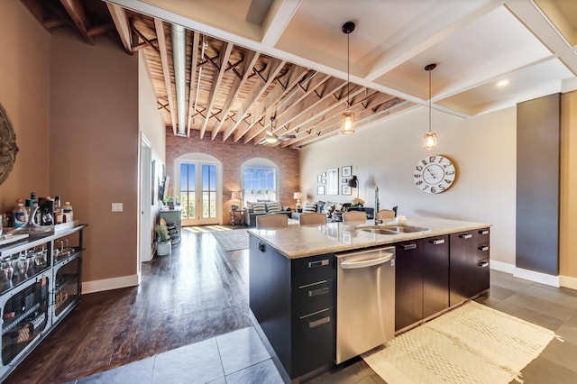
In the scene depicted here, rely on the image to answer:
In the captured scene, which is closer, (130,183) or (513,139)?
(130,183)

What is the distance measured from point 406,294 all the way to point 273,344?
48.1 inches

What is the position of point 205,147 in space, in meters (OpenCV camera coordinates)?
(-3.10, -1.66, 8.17)

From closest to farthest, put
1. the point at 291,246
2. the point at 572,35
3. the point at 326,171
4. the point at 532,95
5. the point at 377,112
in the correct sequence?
the point at 291,246
the point at 572,35
the point at 532,95
the point at 377,112
the point at 326,171

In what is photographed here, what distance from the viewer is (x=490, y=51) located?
2506mm

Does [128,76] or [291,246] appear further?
[128,76]

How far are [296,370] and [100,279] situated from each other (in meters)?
2.83

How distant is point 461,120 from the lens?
414cm

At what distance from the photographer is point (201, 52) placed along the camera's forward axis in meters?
3.12

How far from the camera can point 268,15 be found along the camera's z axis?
2.02 metres

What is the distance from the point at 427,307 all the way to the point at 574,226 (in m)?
2.76

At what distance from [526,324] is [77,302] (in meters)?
4.68

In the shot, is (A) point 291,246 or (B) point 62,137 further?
(B) point 62,137

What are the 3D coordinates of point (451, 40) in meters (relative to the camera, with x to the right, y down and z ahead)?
(1.75, -1.63, 2.37)

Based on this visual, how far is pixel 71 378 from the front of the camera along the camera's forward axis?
152 cm

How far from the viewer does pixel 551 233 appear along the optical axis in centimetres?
313

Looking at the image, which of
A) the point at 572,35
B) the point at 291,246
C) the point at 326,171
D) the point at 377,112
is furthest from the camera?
the point at 326,171

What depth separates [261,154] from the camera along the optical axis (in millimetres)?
9062

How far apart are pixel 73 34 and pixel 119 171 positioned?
5.71 ft

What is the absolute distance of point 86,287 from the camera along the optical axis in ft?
9.09

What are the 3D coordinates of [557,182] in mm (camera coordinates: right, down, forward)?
(3747, -132, 3064)

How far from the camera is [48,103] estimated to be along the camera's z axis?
257 cm

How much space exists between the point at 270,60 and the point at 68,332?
3902mm
